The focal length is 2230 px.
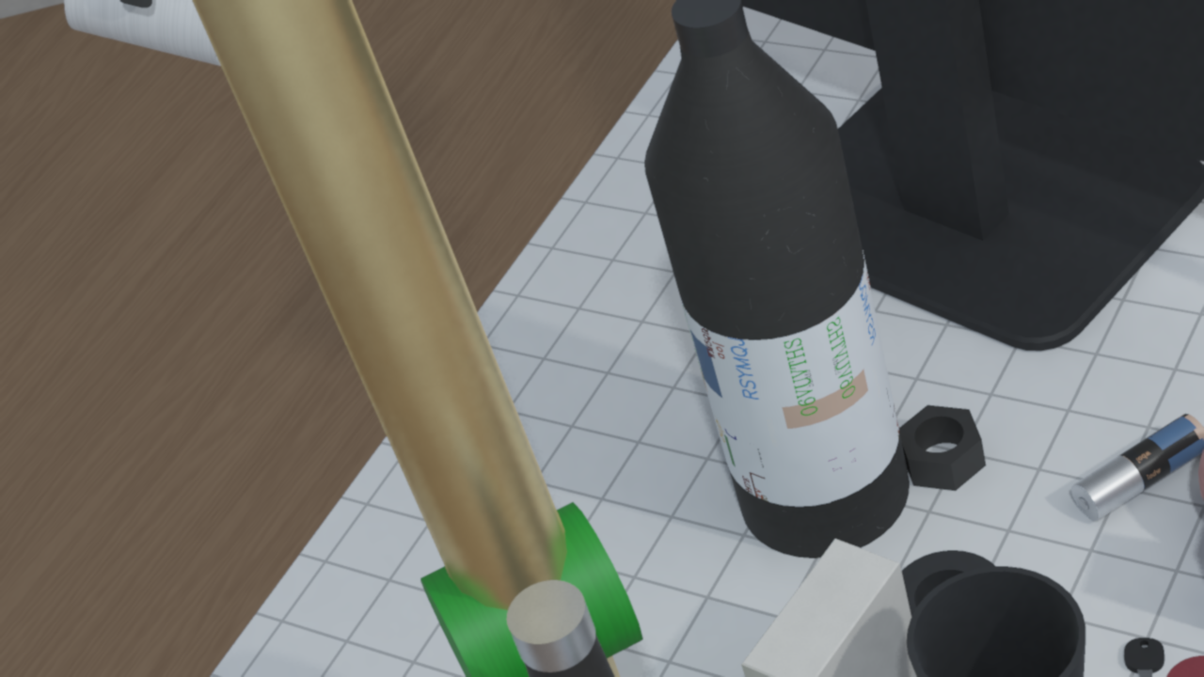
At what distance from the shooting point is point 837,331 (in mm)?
1024

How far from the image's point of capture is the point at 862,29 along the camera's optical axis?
124.1cm

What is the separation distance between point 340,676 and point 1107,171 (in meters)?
0.512

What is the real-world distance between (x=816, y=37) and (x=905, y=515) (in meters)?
0.415

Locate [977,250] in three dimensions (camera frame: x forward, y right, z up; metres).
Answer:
(1.239, 0.208, 0.049)

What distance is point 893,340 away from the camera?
121.8 centimetres

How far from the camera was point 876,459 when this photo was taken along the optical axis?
1.089m

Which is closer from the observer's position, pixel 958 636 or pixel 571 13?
pixel 958 636

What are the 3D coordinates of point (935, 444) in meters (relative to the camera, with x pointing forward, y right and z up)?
(1.156, 0.173, -0.055)

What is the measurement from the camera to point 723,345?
102.9 cm

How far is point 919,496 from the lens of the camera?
1134mm

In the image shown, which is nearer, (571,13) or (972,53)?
(972,53)

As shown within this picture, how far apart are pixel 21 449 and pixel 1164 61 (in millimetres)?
1815

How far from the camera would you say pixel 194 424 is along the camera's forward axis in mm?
2574

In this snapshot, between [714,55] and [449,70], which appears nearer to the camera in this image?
[714,55]

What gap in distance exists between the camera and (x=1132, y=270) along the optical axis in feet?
3.953

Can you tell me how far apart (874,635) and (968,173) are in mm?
312
